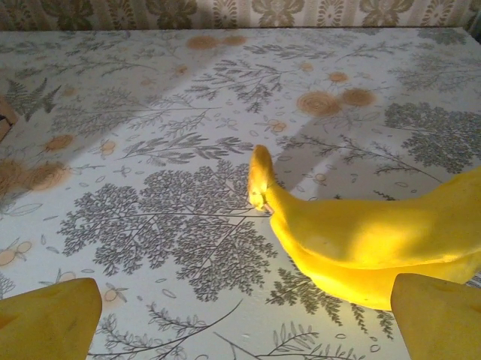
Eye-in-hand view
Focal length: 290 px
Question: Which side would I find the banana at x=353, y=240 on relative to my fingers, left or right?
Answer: Right!

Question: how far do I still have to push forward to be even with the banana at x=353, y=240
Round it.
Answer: Still 4 centimetres.

